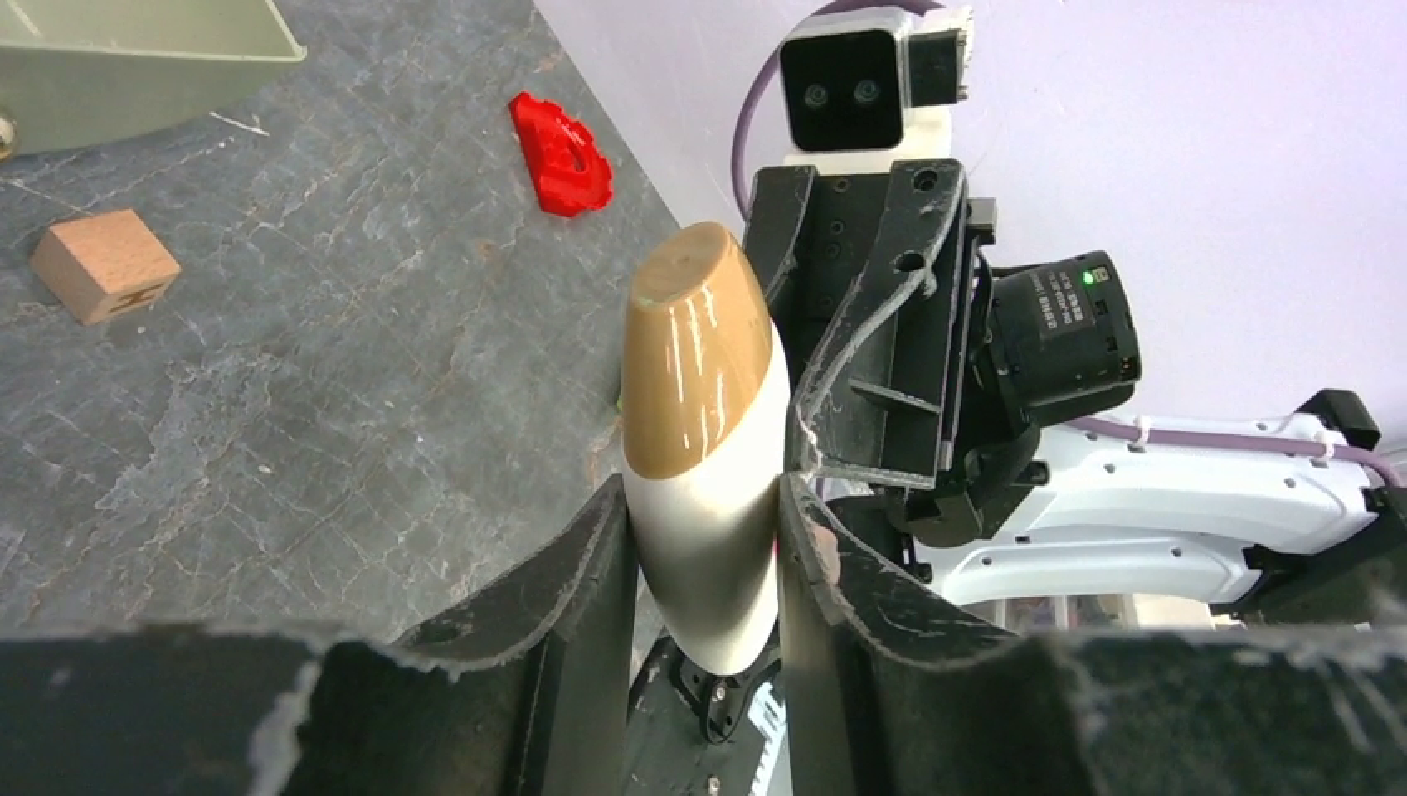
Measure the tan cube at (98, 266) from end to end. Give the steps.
True span: about 4.0 cm
Opposite edges: (61, 299), (145, 227)
Span in the image = sqrt((145 - 61)^2 + (299 - 227)^2) = 111 px
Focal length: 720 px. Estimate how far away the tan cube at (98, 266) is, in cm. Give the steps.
Distance = focal length * true span / span in the image = 720 * 4.0 / 111 = 25.9 cm
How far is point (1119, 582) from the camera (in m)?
0.421
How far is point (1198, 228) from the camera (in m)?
0.597
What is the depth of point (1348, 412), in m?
0.377
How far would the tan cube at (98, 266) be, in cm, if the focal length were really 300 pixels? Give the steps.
Distance = focal length * true span / span in the image = 300 * 4.0 / 111 = 10.8 cm
